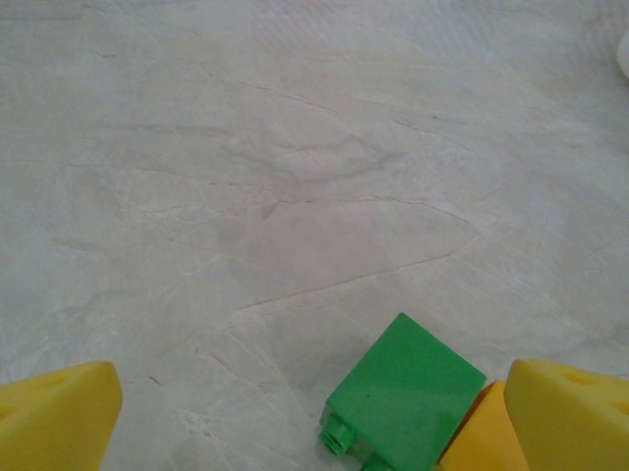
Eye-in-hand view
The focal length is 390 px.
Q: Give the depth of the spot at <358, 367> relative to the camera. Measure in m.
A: 0.114
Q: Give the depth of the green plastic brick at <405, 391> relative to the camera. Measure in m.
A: 0.110
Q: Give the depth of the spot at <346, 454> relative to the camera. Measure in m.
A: 0.128
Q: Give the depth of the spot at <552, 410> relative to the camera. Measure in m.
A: 0.077
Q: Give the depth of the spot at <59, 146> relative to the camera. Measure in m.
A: 0.209
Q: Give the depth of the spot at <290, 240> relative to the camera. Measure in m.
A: 0.178
